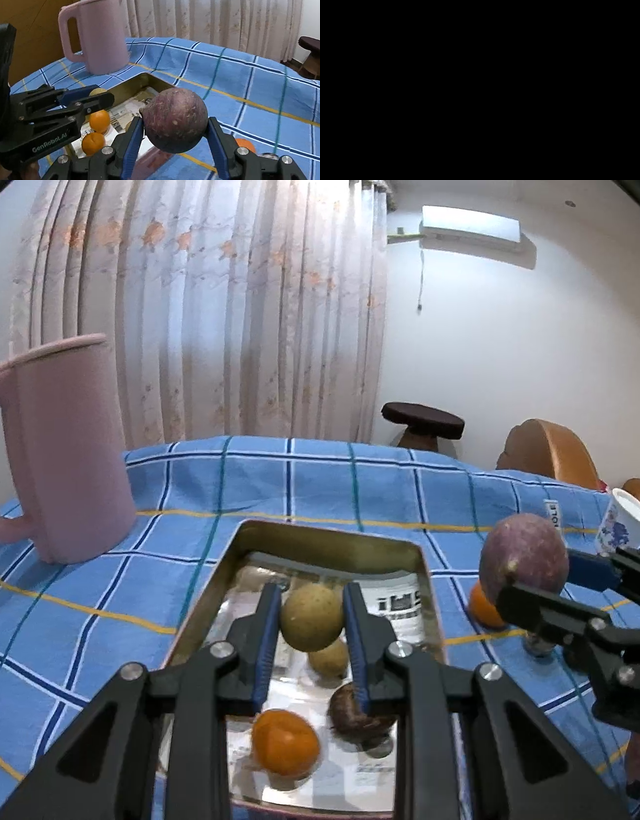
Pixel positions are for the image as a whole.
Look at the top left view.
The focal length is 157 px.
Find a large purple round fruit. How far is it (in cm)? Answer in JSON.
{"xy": [175, 123], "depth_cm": 9.6}
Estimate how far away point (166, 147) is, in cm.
10.0
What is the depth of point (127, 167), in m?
0.072
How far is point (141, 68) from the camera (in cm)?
41.7
